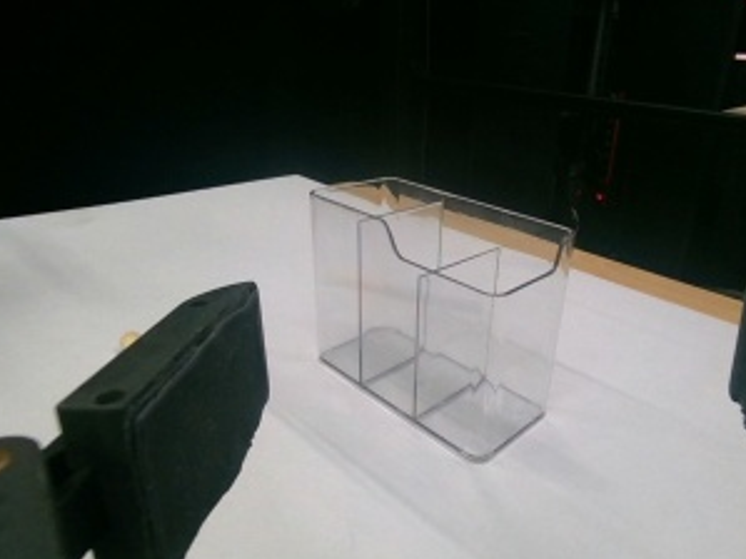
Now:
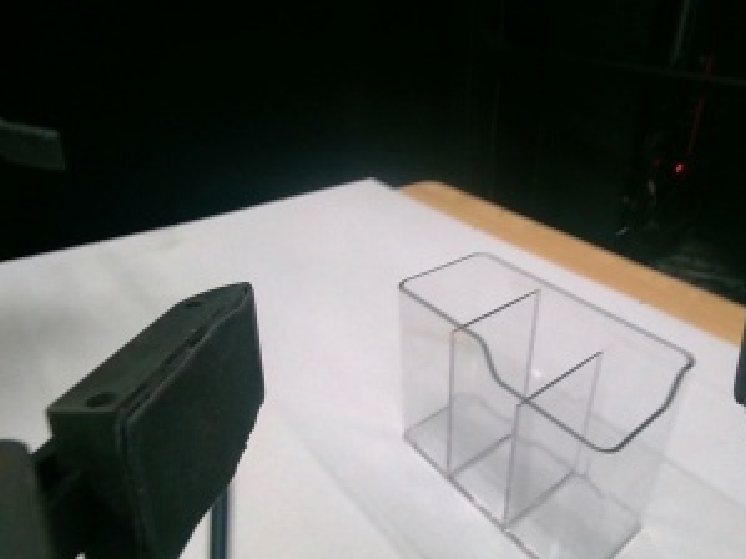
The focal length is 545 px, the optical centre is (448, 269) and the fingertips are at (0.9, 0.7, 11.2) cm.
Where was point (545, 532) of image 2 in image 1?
[453, 422]
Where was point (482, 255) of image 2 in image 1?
[392, 182]
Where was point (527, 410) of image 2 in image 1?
[428, 278]
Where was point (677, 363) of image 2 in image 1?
[563, 237]
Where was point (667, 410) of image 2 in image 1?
[554, 274]
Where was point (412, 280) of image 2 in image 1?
[324, 190]
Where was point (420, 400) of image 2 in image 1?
[335, 330]
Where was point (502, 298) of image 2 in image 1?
[410, 204]
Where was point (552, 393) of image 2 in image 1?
[453, 269]
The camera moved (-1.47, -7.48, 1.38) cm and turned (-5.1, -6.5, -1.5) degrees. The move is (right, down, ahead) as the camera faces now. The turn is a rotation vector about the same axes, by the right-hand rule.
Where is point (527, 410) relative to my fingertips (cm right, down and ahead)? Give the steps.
In image 1: (428, 278)
Lens distortion: small
With the camera's turn undone = (428, 278) rotated by (5.1, 6.5, 1.5) degrees = (490, 230)
Disparity in y = 230 - 410 = -180 px
Pixels from centre = 230 - 269 = -39 px
Depth = (focal length · move down - pixels from centre · move ahead) / disparity = (545 · (-7.48) - (-39) · 1.38) / (-180) = (-4076.6 - (-53.82)) / (-180) = -4022.78 / (-180) = 22.3 cm
Right of the camera = (x - centre x) · depth / focal length = (527 - 448) · 22.3 / 545 = 3.2 cm
Down from the camera = (y - centre y) · depth / focal length = (410 - 269) · 22.3 / 545 = 5.8 cm
From the fingertips = (right, down, depth) - fingertips = (3.2, 5.8, 22.3) - (0.9, 0.7, 11.2) = (2.3, 5.1, 11.1) cm
Between the fingers? no
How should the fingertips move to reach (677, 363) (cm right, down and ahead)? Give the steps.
In image 1: (563, 237)
Lens distortion: small
With the camera's turn undone = (563, 237) rotated by (5.1, 6.5, 1.5) degrees = (632, 190)
Disparity in y = 190 - 363 = -173 px
Pixels from centre = 190 - 269 = -79 px
Depth = (focal length · move down - pixels from centre · move ahead) / disparity = (545 · (-7.48) - (-79) · 1.38) / (-173) = (-4076.6 - (-109.02)) / (-173) = -3967.58 / (-173) = 22.9 cm
Right of the camera = (x - centre x) · depth / focal length = (677 - 448) · 22.9 / 545 = 9.6 cm
Down from the camera = (y - centre y) · depth / focal length = (363 - 269) · 22.9 / 545 = 3.9 cm
From the fingertips = (right, down, depth) - fingertips = (9.6, 3.9, 22.9) - (0.9, 0.7, 11.2) = (8.7, 3.2, 11.7) cm
Between the fingers? no
